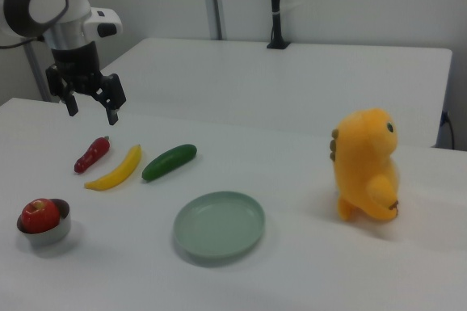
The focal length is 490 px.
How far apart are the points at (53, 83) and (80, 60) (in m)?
0.114
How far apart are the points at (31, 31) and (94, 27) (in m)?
0.126
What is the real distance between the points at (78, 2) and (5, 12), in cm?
13.9
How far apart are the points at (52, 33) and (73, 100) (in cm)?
18.4
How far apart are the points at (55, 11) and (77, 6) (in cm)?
6.8
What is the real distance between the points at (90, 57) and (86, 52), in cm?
1.5
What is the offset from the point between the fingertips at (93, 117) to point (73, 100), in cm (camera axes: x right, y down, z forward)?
-3.9, -3.3, 0.1
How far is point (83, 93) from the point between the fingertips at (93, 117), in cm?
6.4
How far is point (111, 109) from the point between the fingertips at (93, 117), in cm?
6.5
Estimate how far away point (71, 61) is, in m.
0.833
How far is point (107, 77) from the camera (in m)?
0.866
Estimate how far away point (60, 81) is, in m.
0.932
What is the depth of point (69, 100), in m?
0.944
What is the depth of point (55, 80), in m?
0.917
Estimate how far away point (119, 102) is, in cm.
89.0
